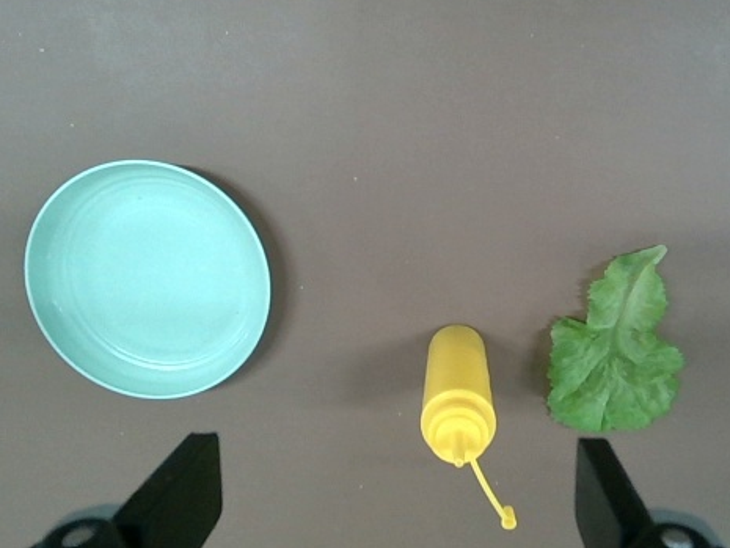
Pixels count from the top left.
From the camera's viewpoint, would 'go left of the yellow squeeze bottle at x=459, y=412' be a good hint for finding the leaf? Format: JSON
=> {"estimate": "no"}
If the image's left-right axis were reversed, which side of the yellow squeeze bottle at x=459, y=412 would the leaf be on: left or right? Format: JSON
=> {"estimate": "left"}
